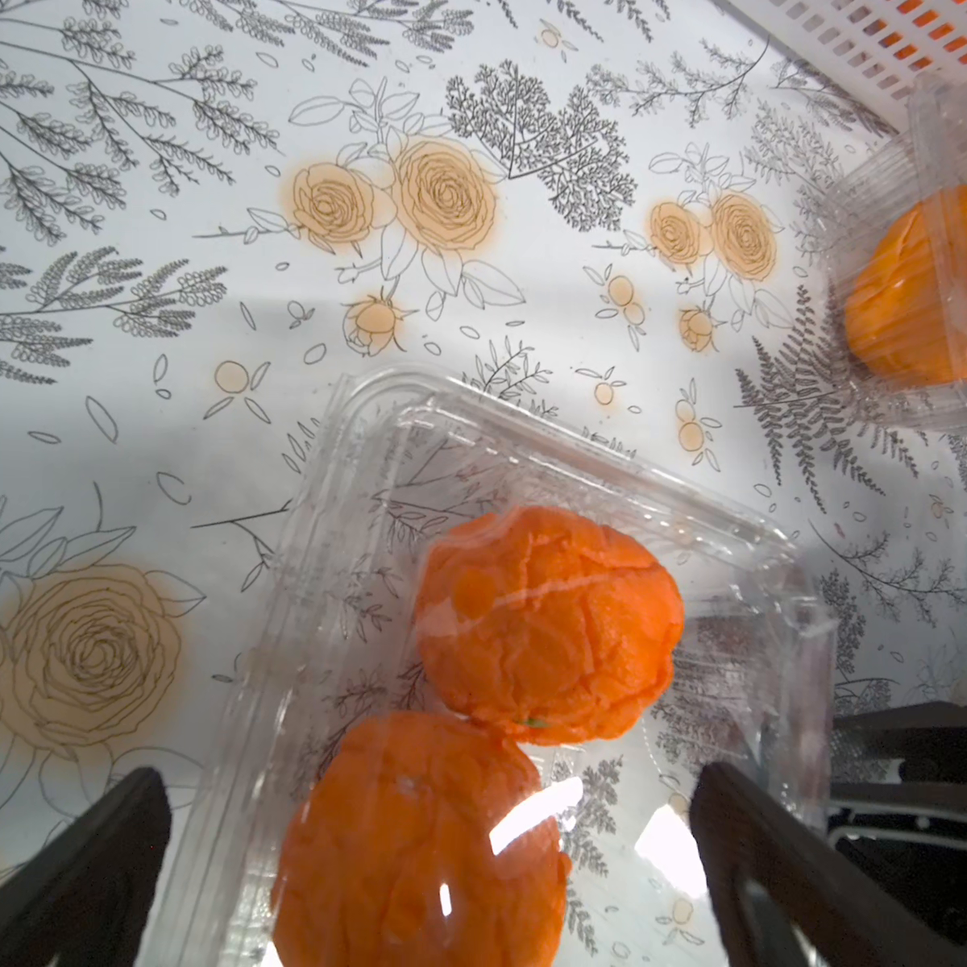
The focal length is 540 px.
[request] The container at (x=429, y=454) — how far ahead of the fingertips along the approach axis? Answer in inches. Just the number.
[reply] 3.9
